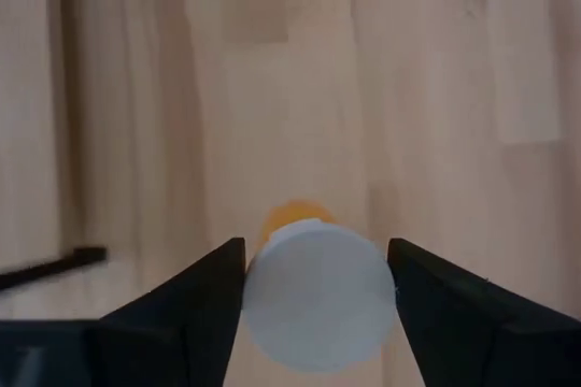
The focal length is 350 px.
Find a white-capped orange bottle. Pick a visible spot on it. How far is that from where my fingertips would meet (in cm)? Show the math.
Where the fingertips would meet: pixel (322, 258), depth ≈ 11.0 cm
White-capped orange bottle: pixel (319, 290), depth ≈ 9.2 cm
Forward = object depth - fingertip depth = 9.2 - 11.0 = -1.8 cm
Right of the fingertips ≈ -0.3 cm
Down from the fingertips ≈ 0.6 cm
Distance = √(forward² + right² + down²) = √((-1.8)² + (-0.3)² + 0.6²) = 1.9 cm
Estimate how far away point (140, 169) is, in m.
0.24
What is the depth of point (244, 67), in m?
0.24
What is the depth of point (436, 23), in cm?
23.9
